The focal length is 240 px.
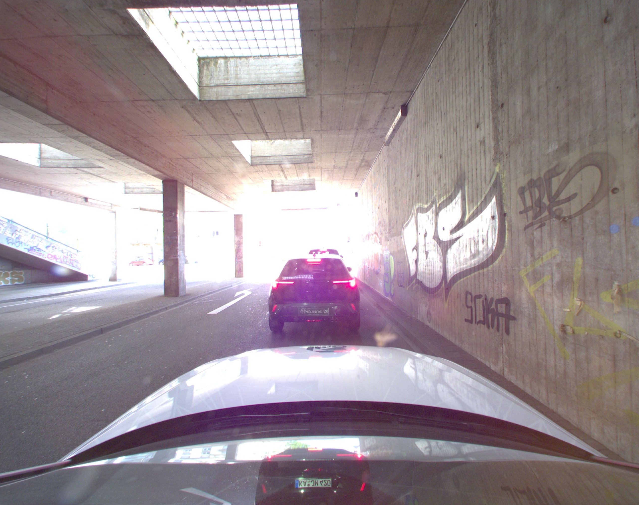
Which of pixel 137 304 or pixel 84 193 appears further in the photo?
pixel 84 193

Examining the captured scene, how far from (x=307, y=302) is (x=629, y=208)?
379 cm

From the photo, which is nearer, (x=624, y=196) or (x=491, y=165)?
(x=624, y=196)

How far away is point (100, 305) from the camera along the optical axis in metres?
7.89

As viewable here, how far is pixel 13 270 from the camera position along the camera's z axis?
13569mm

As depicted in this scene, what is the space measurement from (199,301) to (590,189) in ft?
29.6

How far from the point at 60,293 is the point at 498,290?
655 inches

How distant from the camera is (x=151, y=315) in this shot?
6.27 meters

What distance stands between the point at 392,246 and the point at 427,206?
94.7 inches

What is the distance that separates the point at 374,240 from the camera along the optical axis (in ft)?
30.9

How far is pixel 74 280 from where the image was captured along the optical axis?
15811mm

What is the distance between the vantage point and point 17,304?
8.70 m

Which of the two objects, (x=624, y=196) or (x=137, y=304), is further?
(x=137, y=304)

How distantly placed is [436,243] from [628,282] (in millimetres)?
2759

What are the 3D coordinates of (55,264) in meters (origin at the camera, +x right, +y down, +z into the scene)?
(-14.83, 0.64, 13.95)

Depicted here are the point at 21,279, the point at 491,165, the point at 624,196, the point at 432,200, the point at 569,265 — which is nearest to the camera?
the point at 624,196

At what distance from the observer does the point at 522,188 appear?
2.42 meters

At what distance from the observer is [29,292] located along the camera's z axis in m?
11.4

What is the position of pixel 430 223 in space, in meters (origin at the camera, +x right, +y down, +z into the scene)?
(2.09, -0.53, 4.55)

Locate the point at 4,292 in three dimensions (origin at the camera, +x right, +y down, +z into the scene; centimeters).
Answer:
(-1439, 179, 1138)

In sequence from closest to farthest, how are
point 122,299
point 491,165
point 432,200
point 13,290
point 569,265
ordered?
point 569,265
point 491,165
point 432,200
point 122,299
point 13,290

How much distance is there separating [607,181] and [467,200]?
167 centimetres

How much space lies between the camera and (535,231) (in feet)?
7.55
